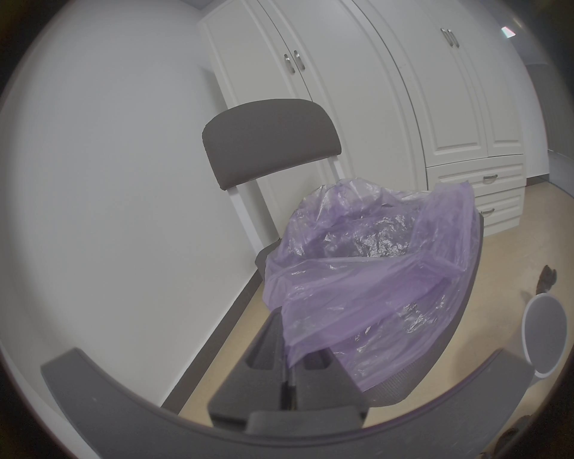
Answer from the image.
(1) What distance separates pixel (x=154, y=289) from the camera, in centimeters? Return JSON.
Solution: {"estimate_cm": 43.3}
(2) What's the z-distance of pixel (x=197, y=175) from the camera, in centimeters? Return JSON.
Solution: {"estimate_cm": 70.4}
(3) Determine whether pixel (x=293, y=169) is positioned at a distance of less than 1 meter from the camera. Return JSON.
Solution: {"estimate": true}
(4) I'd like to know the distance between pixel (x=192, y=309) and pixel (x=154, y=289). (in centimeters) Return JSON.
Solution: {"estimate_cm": 18.6}
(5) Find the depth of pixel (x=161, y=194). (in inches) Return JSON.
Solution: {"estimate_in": 20.7}
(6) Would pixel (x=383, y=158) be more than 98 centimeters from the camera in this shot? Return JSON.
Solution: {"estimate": false}
